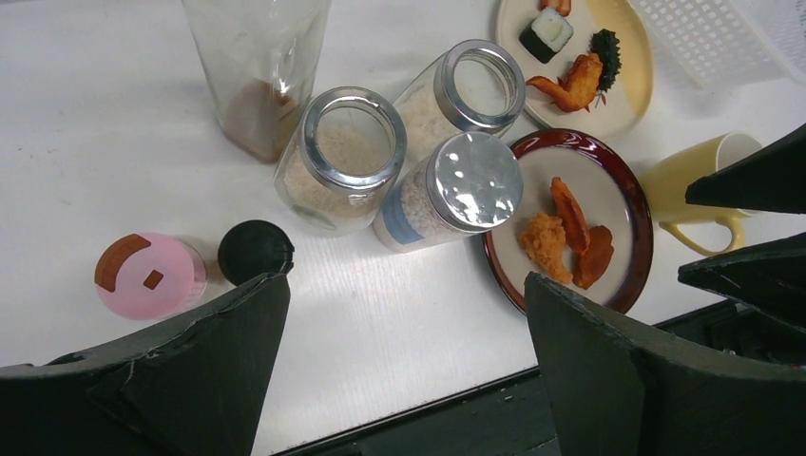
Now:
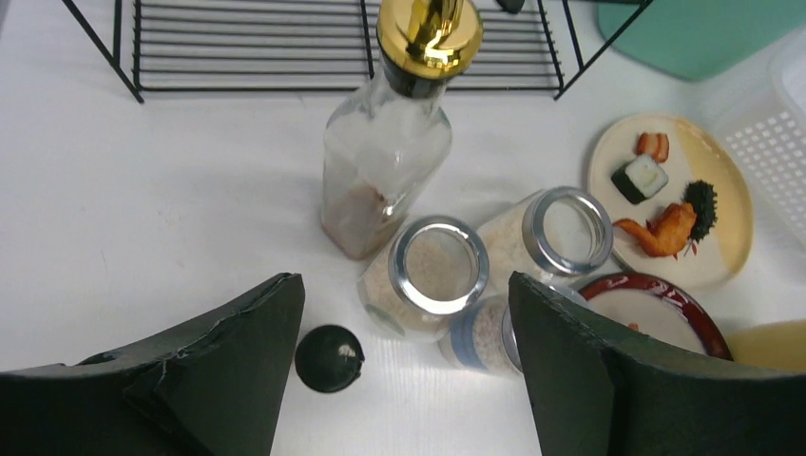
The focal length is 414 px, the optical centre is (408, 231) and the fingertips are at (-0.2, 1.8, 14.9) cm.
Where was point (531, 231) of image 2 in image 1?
[444, 92]
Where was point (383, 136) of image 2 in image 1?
out of view
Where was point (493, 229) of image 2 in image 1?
[409, 107]
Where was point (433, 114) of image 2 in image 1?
out of view
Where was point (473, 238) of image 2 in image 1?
[385, 108]
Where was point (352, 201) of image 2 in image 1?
[243, 93]
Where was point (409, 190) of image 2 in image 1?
[294, 49]
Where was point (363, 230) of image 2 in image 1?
[266, 124]
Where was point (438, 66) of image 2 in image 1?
out of view
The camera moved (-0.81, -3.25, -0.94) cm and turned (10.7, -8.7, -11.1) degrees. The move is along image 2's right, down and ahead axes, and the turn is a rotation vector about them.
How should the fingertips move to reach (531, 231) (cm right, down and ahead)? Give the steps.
In image 1: (444, 92)
Lens distortion: small
Without the rotation = (444, 92) rotated by (-10.7, 8.7, 11.1) degrees = (524, 186)
Shift in y = 186 - 231 = -45 px
Pixels from centre = 186 - 231 = -45 px
Depth = (focal length * move down - pixels from centre * move ahead) / shift = (414 * (-3.25) - (-45) * (-0.94)) / (-45) = (-1345.5 - 42.3) / (-45) = -1387.8 / (-45) = 30.8 cm
Right of the camera = (x - centre x) * depth / focal length = (531 - 408) * 30.8 / 414 = 9.2 cm
Down from the camera = (y - centre y) * depth / focal length = (231 - 231) * 30.8 / 414 = 0.0 cm
From the fingertips = (right, down, depth) - fingertips = (9.2, 0.0, 30.8) - (-0.2, 1.8, 14.9) = (9.4, -1.8, 15.9) cm
If I closed now, would that point be between the fingertips? no
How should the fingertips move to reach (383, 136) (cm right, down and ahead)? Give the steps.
In image 1: out of view, so can't triangulate
Estimated depth ~ 18.2 cm
Right of the camera = (x - centre x) * depth / focal length = (383 - 408) * 18.2 / 414 = -1.1 cm
Down from the camera = (y - centre y) * depth / focal length = (136 - 231) * 18.2 / 414 = -4.2 cm
From the fingertips = (right, down, depth) - fingertips = (-1.1, -4.2, 18.2) - (-0.2, 1.8, 14.9) = (-0.9, -6.0, 3.3) cm
If I closed now, would that point be between the fingertips? no
